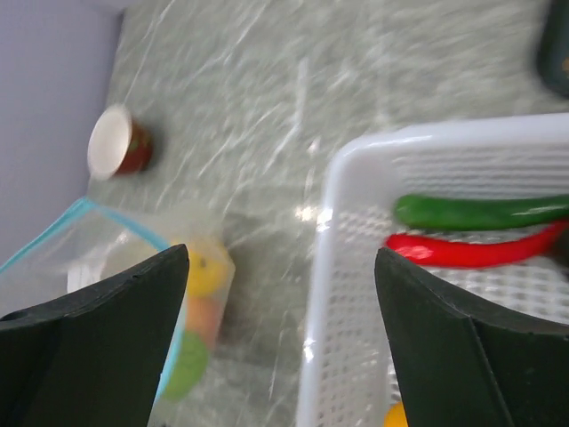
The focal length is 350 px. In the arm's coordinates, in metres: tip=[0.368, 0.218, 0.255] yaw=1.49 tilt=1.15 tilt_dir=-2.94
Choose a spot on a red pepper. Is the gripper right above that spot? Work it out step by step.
Red pepper: at (425, 251)
Going straight down, the gripper lands at: (417, 268)
Error right in the image ≈ 0.016 m
Error up in the image ≈ 0.014 m
Image right, in the arm's axes = (cos(yaw), sin(yaw)) = (cos(1.49), sin(1.49)) = (0.081, 0.997)
Image up, in the arm's axes = (-sin(yaw), cos(yaw)) = (-0.997, 0.081)
Move = error right × image right + error up × image up = 0.016 × (0.081, 0.997) + 0.014 × (-0.997, 0.081) = (-0.013, 0.017) m
Target = tip + move = (0.368, 0.218) + (-0.013, 0.017) = (0.355, 0.235) m
Distance to move = √((-0.013)² + 0.017²) = 0.021 m
Lined up (within 0.02 m)? 0.021 ≥ 0.02, so no
